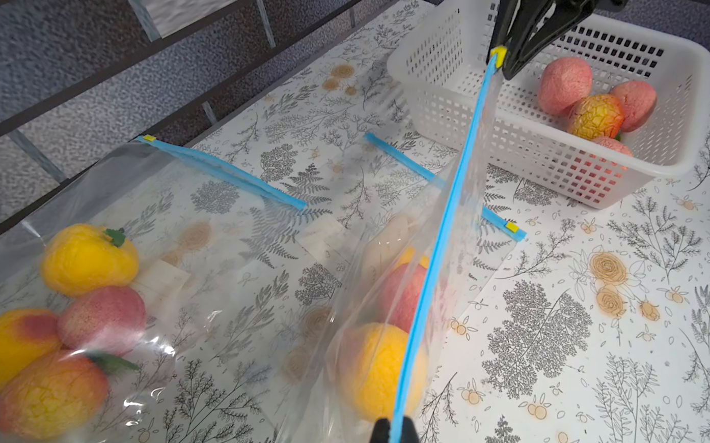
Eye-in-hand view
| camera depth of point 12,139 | 416 millimeters |
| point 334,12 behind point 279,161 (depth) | 196 millimeters |
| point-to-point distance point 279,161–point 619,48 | 499 millimeters |
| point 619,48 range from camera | 455 millimeters |
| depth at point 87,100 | 453 millimeters |
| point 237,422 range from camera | 312 millimeters |
